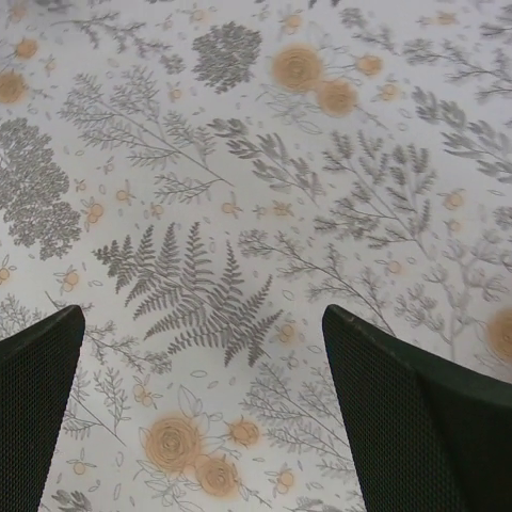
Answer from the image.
Q1. Compute the distance from the fingertips to the floral table cover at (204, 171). Tell me briefly.
A1. My estimate: 0.21 meters.

